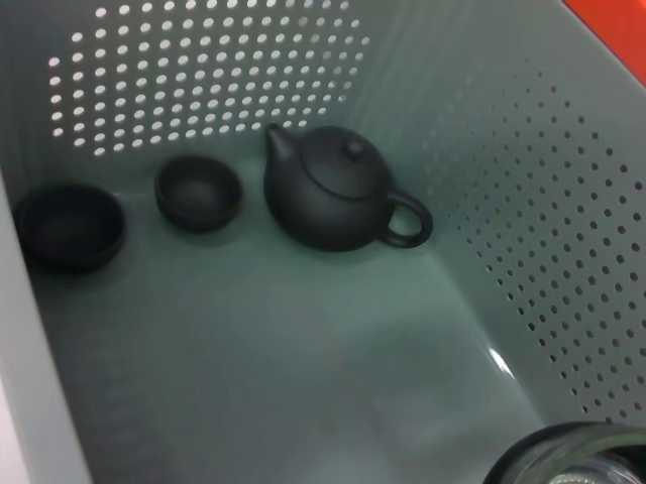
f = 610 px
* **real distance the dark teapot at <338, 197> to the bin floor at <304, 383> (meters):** 0.099
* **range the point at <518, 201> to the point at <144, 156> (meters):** 0.200
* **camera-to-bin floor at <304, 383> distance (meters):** 0.311
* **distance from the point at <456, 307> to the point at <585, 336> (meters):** 0.080
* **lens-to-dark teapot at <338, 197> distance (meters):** 0.327
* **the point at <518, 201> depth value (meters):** 0.320
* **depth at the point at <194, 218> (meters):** 0.320
